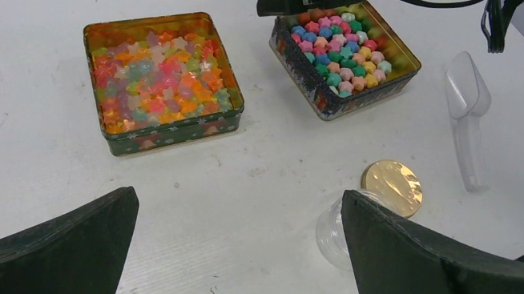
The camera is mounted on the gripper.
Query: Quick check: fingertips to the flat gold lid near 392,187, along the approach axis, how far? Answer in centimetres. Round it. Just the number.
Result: 18
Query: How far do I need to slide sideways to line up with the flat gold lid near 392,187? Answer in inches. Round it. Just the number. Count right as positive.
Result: 8
